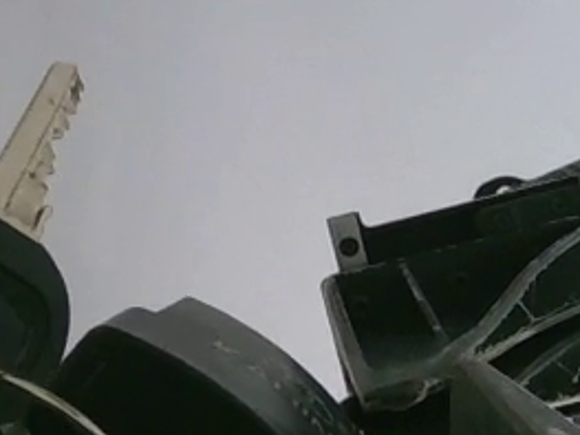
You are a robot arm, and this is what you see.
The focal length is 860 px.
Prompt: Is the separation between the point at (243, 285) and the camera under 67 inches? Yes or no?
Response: Yes.

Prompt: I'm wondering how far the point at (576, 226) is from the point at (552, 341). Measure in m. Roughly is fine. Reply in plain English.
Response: The Euclidean distance from the point at (552, 341) to the point at (576, 226) measures 0.04 meters.

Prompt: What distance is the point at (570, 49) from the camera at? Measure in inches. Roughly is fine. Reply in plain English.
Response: Seen from the camera, the point at (570, 49) lies at a depth of 31 inches.

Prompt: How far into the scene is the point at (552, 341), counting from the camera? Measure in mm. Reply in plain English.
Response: In camera coordinates, the point at (552, 341) has a depth of 225 millimeters.

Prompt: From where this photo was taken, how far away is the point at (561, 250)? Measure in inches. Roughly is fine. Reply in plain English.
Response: The z-distance from the camera to the point at (561, 250) is 9 inches.

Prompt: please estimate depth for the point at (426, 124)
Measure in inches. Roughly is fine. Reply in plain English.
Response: Along the camera's viewing axis, the point at (426, 124) is 30 inches out.

